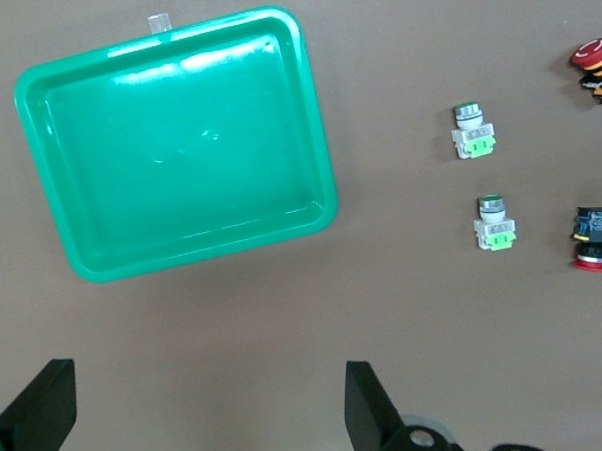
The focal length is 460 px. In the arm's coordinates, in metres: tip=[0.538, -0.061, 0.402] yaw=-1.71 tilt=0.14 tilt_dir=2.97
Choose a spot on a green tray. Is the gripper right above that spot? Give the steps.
Green tray: at (174, 143)
Spot straight below the gripper: (233, 172)
Gap right in the image ≈ -0.070 m
Gap up in the image ≈ 0.037 m
Image right, in the arm's axes = (cos(yaw), sin(yaw)) = (cos(-1.71), sin(-1.71)) = (-0.139, -0.990)
Image up, in the arm's axes = (-sin(yaw), cos(yaw)) = (0.990, -0.139)
Move = gap right × image right + gap up × image up = -0.070 × (-0.139, -0.990) + 0.037 × (0.990, -0.139) = (0.046, 0.064) m
New position = tip + move = (0.538, -0.061) + (0.046, 0.064) = (0.584, 0.003) m
Distance to move = √(0.046² + 0.064²) = 0.079 m
Lined up (within 0.02 m)? 0.079 ≥ 0.02, so no
